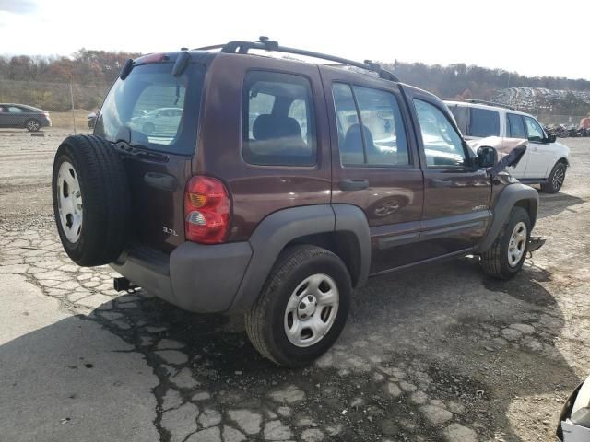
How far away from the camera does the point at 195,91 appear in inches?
100

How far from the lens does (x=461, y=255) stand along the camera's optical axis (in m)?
4.21

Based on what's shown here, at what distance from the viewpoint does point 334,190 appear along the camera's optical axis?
296 cm

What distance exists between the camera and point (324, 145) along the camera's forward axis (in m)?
2.94

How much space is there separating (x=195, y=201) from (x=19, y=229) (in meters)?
4.18

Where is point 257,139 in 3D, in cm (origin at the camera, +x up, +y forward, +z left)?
(47, 266, 21)

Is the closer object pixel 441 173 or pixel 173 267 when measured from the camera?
pixel 173 267

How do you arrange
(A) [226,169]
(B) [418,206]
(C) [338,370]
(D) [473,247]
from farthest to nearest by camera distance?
(D) [473,247], (B) [418,206], (C) [338,370], (A) [226,169]

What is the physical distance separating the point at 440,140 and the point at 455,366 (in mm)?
1848

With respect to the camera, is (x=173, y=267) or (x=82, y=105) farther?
(x=82, y=105)

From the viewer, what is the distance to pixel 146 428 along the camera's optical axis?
233 cm

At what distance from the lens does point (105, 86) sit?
31406 millimetres

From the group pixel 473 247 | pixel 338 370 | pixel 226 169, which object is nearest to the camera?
pixel 226 169

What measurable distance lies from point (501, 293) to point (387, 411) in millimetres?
2400

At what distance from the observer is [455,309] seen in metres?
3.99

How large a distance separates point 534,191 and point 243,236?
11.7 feet

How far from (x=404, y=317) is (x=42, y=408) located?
2.60 meters

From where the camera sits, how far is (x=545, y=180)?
34.7 feet

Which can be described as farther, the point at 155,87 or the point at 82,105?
the point at 82,105

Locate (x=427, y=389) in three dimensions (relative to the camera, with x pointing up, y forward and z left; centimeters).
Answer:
(-102, 278, -80)

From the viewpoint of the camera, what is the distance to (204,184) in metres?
2.44

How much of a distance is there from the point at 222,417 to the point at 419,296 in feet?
7.86

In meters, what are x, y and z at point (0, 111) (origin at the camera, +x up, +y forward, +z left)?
(4.62, 19.56, 12.44)
